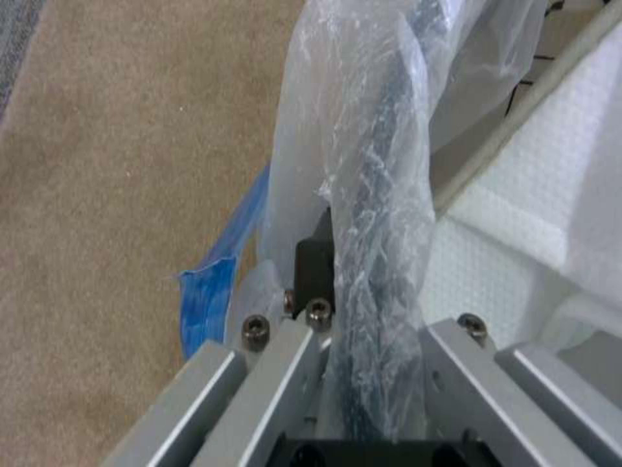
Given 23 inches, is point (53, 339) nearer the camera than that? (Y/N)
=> Y.
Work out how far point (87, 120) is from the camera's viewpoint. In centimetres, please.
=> The camera is 38.3 centimetres from point (87, 120).
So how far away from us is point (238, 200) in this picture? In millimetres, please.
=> Somewhere near 394 millimetres.
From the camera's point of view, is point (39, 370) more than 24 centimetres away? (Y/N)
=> Y.
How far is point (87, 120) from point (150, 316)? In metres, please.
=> Approximately 0.199 metres.
